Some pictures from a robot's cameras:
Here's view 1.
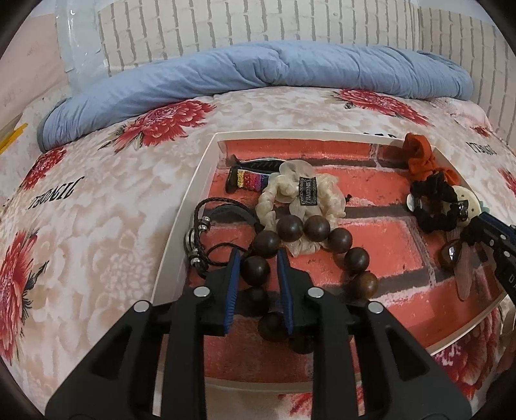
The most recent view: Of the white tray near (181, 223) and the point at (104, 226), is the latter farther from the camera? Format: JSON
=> {"value": true}
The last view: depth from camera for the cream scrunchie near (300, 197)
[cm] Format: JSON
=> {"value_cm": 16.1}
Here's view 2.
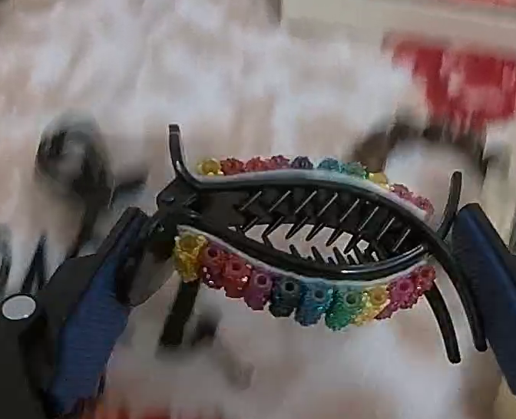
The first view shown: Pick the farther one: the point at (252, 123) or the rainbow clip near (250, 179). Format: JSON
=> {"value": "point at (252, 123)"}
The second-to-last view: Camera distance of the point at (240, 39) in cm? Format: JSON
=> {"value_cm": 68.7}
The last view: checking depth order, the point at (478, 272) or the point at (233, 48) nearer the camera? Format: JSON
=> {"value": "point at (478, 272)"}
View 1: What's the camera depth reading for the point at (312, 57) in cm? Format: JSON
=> {"value_cm": 46.2}
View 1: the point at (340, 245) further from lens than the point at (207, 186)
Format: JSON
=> {"value": false}
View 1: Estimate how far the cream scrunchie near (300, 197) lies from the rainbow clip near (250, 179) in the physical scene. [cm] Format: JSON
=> {"value_cm": 4.9}
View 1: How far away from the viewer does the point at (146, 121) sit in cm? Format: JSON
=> {"value_cm": 40.4}
